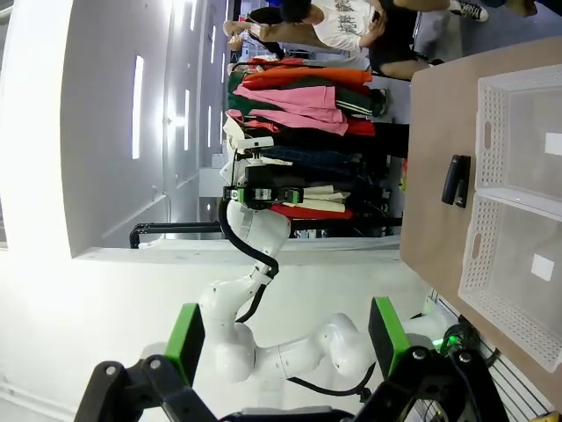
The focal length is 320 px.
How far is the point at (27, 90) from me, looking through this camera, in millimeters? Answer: 1401 millimeters.
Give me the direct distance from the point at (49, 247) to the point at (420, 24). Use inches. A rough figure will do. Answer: 125 inches.
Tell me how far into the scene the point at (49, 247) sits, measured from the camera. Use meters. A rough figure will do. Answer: 1.63 meters.
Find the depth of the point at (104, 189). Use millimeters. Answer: 2137 millimeters.
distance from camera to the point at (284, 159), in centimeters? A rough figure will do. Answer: 180 centimeters.
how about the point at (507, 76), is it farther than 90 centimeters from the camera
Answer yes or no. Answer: No.
